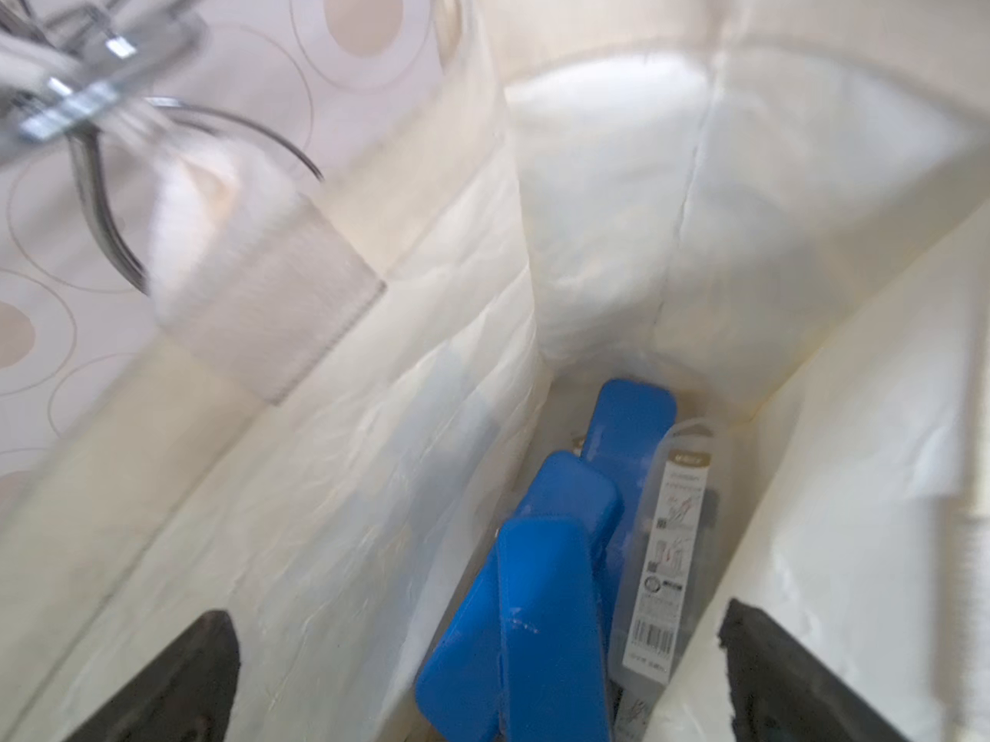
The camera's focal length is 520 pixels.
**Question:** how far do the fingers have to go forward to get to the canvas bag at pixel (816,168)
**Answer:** Still 8.6 cm.

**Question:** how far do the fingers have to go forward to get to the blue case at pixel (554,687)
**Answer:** Still 9.2 cm.

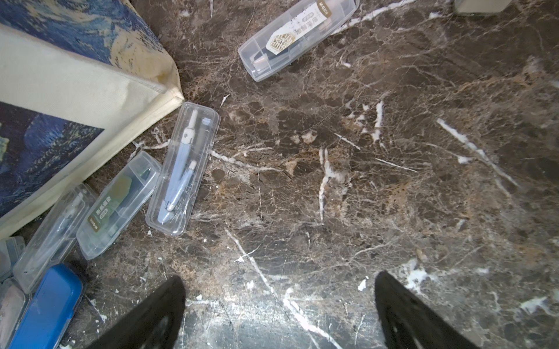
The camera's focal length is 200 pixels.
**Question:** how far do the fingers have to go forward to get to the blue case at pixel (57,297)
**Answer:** Still 8.0 cm.

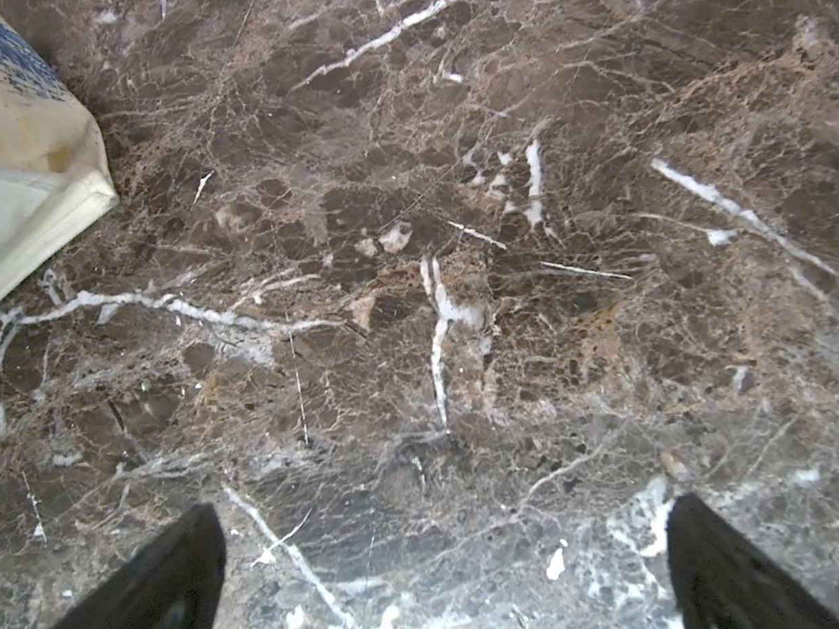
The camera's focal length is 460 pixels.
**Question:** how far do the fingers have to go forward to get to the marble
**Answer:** Still 13.2 cm.

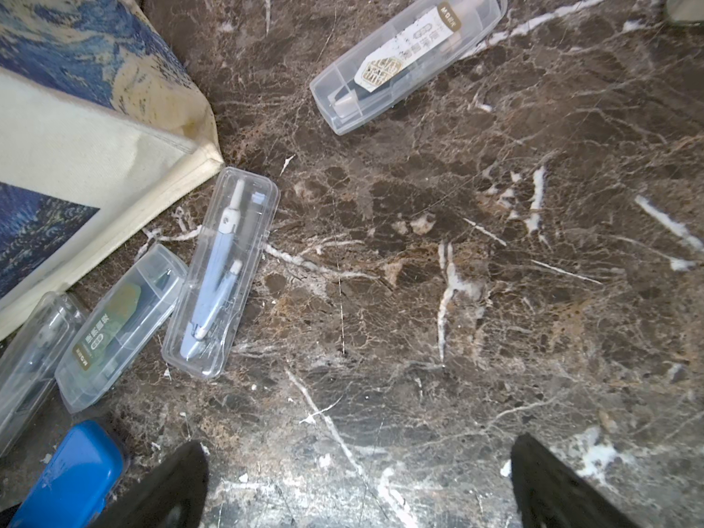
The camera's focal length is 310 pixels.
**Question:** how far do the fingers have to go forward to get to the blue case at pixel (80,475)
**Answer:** Still 7.6 cm.

